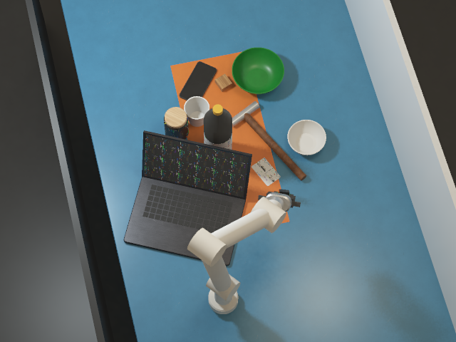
The range from the camera to the bowl located at (306, 137) is 389 cm.
Pixel (14, 30) appears at a camera distance of 484 cm.
Pixel (224, 127) has a depth from the camera of 363 cm.
